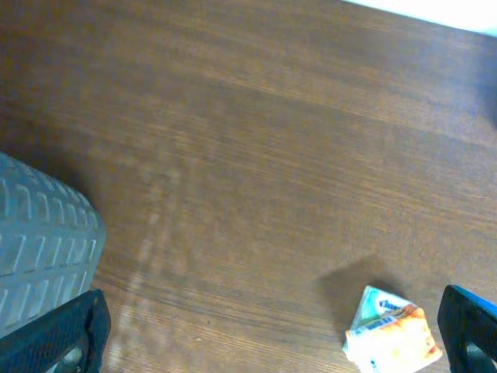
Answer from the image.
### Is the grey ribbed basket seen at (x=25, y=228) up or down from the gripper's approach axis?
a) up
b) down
b)

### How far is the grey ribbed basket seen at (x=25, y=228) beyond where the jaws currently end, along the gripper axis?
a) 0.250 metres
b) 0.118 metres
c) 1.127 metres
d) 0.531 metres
b)

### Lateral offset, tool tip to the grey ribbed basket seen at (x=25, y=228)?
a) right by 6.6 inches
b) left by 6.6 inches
b)

